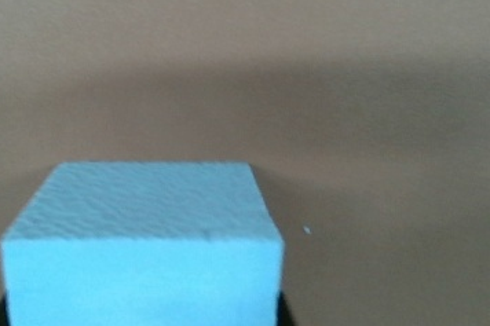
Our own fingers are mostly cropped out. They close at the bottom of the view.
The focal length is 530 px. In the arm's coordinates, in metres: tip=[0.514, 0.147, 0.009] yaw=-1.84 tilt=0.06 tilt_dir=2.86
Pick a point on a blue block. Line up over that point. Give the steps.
Blue block: pixel (143, 266)
Where the gripper would land: (150, 314)
Error right in the picture: about 0.002 m
Error up in the picture: about 0.037 m
Picture right, in the arm's axes = (cos(yaw), sin(yaw)) = (cos(-1.84), sin(-1.84)) = (-0.266, -0.964)
Picture up, in the arm's axes = (-sin(yaw), cos(yaw)) = (0.964, -0.266)
Move = error right * picture right + error up * picture up = 0.002 * (-0.266, -0.964) + 0.037 * (0.964, -0.266) = (0.035, -0.012) m
Goal = tip + move = (0.514, 0.147) + (0.035, -0.012) = (0.549, 0.135) m
Length of the move = sqrt(0.035^2 + (-0.012)^2) = 0.037 m
Lined up before moving (within 0.02 m)? 0.037 >= 0.02, so no
